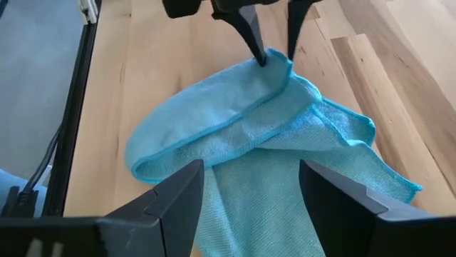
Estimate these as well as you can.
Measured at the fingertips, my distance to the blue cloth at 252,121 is 0.131 m.
